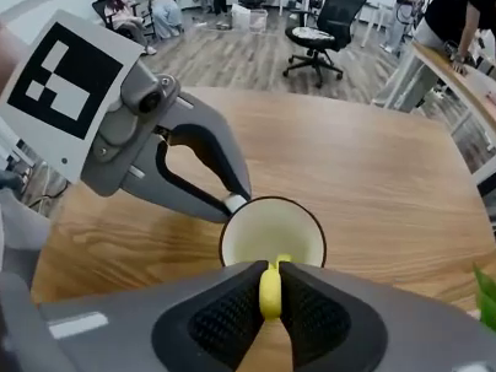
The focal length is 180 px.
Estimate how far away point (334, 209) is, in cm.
25.0
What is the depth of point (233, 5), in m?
2.609
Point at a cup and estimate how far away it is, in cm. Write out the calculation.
Location: (271, 232)
Edge pixels: (222, 231), (323, 232)
Span in pixels = √((323 - 222)² + (232 - 231)²) = 101 px
Actual span ≈ 7.6 cm
Distance = focal length · actual span / span in pixels = 180 · 7.6 / 101 = 13.5 cm
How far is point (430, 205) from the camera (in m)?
0.257
